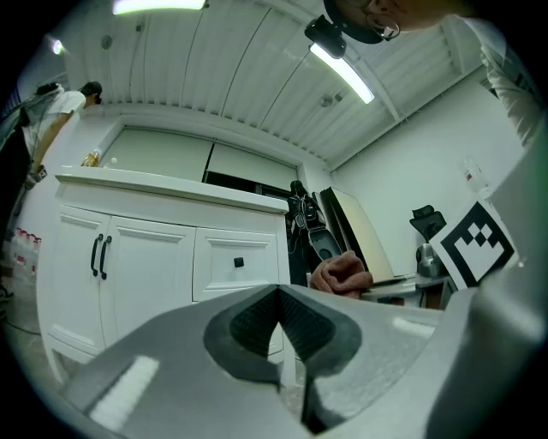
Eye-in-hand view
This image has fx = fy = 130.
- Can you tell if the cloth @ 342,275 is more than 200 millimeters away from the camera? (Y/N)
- N
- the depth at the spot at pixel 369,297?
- 93 millimeters
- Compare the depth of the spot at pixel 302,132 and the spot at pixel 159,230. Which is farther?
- The spot at pixel 302,132
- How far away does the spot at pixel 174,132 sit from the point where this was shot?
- 1644 millimeters
